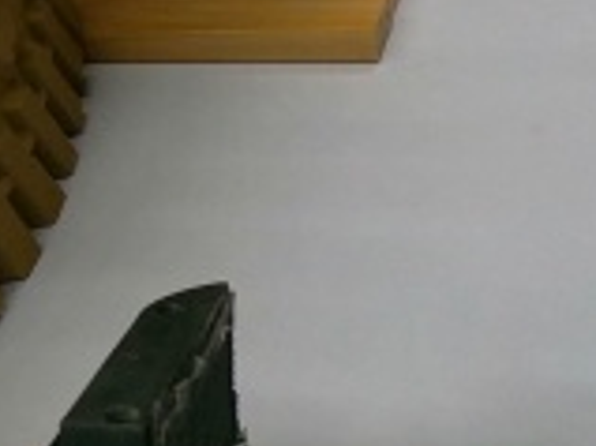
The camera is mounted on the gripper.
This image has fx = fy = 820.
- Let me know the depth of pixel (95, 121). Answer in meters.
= 0.236
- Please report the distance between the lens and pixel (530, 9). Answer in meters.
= 0.235
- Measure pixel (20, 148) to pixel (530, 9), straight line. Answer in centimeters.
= 14.3
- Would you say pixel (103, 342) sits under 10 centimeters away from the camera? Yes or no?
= No
